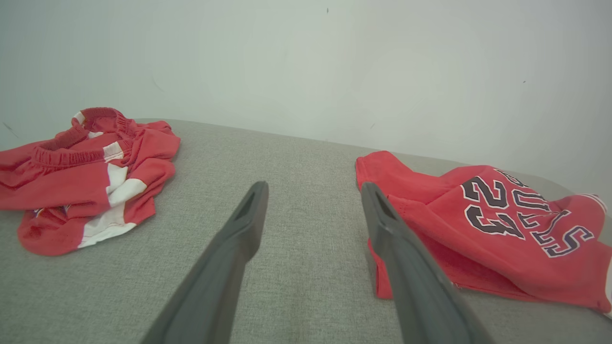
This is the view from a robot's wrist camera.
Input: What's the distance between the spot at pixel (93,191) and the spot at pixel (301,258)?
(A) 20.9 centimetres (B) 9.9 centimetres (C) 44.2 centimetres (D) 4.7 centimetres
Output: (A) 20.9 centimetres
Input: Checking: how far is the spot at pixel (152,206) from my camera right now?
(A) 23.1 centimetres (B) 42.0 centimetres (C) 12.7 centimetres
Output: (A) 23.1 centimetres
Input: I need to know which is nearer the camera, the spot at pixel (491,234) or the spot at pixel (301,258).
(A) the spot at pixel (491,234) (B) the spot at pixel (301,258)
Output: (B) the spot at pixel (301,258)
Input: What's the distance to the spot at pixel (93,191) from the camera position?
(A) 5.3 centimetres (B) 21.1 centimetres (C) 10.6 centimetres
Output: (B) 21.1 centimetres
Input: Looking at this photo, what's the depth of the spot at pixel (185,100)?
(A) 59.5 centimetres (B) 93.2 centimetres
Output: (A) 59.5 centimetres
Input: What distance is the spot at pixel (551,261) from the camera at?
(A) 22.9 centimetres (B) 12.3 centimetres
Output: (A) 22.9 centimetres
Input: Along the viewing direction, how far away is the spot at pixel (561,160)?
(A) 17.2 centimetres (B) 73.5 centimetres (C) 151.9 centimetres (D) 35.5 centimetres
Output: (B) 73.5 centimetres
